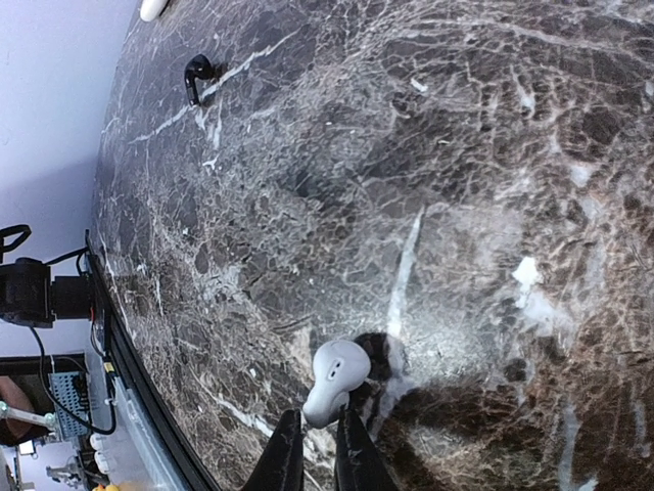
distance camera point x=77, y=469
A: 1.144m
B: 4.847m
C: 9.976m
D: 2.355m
D
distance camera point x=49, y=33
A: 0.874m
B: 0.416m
B
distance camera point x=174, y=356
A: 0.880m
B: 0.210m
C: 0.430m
B
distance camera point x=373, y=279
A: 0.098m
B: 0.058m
A
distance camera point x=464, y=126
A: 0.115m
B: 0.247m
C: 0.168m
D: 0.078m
D
